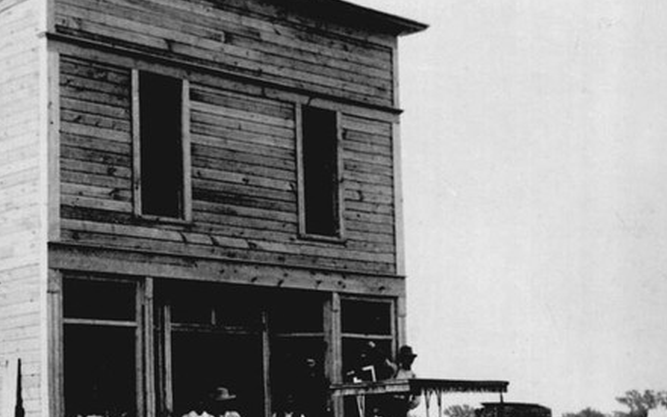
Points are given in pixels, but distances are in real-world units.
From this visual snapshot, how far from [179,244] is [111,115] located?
2.19m

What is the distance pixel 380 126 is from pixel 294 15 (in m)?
2.70

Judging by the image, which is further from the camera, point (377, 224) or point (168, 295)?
point (377, 224)

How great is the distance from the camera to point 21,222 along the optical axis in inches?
662

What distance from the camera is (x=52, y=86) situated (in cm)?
1672

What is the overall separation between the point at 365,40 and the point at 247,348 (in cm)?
610

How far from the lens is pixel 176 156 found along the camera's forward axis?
18.5 meters

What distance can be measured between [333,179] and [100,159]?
4.97 metres

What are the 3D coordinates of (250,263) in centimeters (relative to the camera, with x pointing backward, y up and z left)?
(-1912, -88, 132)

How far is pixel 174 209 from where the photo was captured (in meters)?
18.4

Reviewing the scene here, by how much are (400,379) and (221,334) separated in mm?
4234

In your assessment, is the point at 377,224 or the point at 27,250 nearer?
the point at 27,250

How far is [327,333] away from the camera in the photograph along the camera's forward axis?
66.7ft

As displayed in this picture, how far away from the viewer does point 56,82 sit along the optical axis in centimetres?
1679

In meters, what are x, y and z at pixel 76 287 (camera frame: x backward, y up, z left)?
(-16.87, -1.12, 3.65)

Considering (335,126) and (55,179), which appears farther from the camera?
(335,126)

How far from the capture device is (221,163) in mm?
19033

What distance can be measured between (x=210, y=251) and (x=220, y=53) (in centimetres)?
320

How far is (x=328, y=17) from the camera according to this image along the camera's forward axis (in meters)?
21.0

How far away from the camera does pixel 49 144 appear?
54.5 ft

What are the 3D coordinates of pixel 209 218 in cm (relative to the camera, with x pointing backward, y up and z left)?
(-1866, -15, 193)
